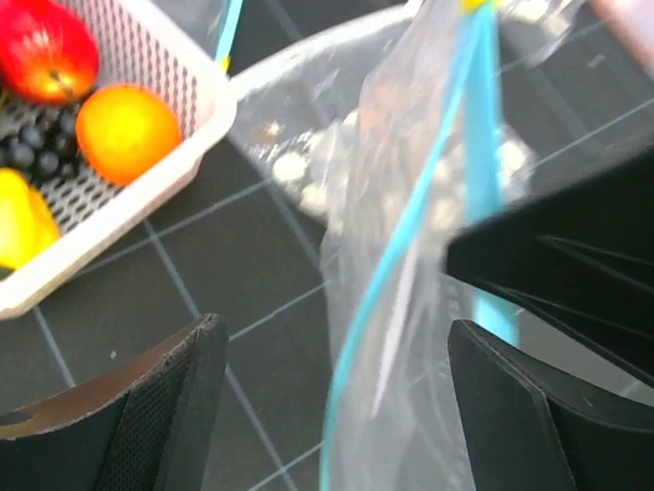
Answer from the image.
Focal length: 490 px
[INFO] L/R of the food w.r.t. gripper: left
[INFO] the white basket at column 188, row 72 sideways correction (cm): left by 11
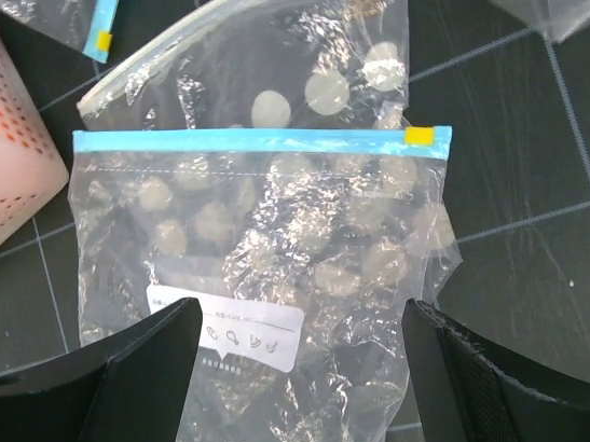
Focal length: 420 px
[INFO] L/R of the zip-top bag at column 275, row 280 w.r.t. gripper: left
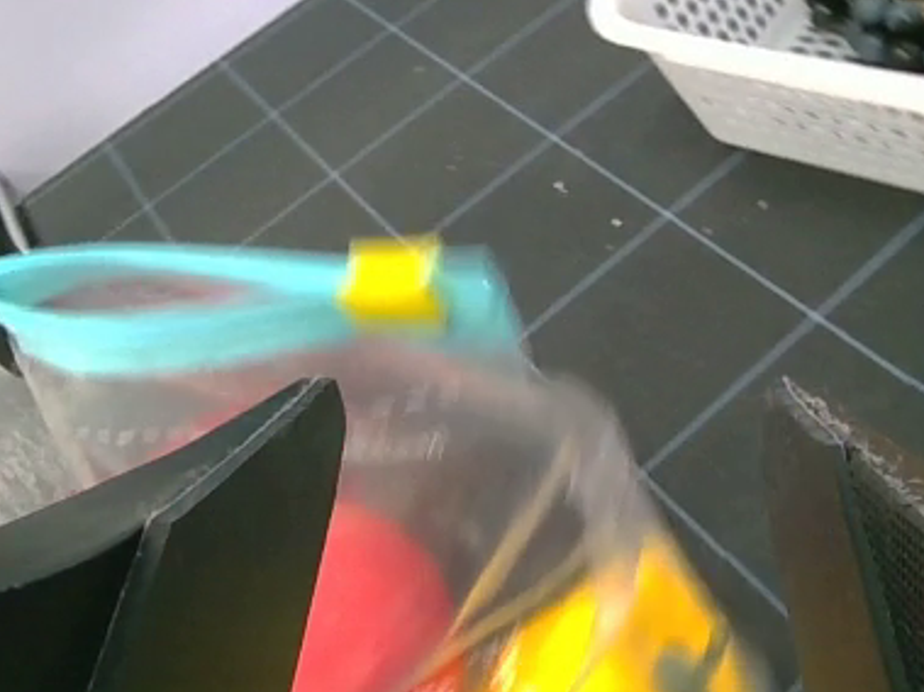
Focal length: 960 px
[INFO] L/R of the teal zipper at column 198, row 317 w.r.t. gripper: left
